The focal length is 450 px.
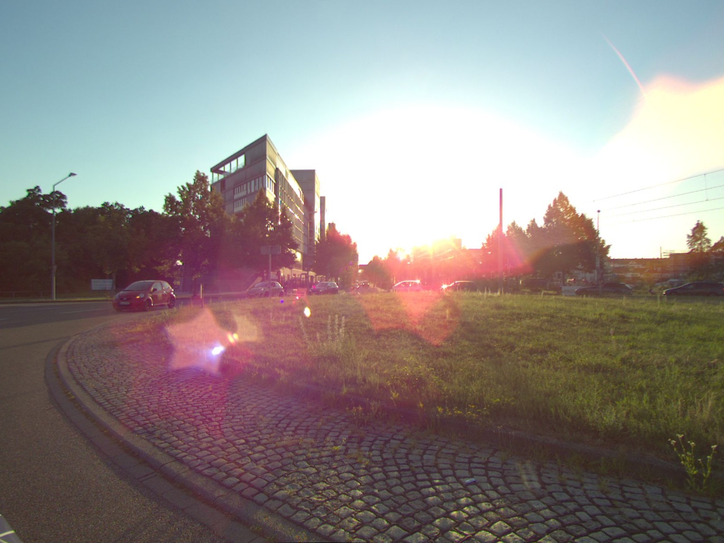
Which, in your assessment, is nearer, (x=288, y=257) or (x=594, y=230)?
(x=288, y=257)

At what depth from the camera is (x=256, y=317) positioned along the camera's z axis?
1401 centimetres

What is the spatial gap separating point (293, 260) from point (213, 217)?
1171 cm

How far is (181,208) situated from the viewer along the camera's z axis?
1885 inches

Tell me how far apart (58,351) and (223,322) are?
13.8 ft

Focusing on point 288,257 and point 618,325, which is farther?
point 288,257

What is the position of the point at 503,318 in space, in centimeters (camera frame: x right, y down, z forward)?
(376, 123, 1245)

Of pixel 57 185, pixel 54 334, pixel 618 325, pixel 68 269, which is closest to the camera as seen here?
pixel 618 325

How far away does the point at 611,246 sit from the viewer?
69959 millimetres

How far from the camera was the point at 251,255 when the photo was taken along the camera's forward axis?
52295 mm

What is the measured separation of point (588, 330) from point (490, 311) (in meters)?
4.51

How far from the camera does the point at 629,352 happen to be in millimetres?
6468

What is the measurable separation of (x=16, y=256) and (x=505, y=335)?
55.4m

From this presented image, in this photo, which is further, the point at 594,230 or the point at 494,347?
the point at 594,230

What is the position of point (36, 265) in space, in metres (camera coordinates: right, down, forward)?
(-36.08, -0.62, 47.42)

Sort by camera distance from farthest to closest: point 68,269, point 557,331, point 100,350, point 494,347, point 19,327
point 68,269 → point 19,327 → point 557,331 → point 100,350 → point 494,347

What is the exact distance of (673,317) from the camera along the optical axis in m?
11.7

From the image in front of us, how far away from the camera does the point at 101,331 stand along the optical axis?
1173cm

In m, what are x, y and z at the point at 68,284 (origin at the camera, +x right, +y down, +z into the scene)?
(-38.45, 1.69, 56.17)

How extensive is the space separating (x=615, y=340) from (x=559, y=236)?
65.0 meters

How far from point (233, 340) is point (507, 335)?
551 centimetres

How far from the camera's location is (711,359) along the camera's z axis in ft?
21.6

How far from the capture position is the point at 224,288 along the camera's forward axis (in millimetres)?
73657
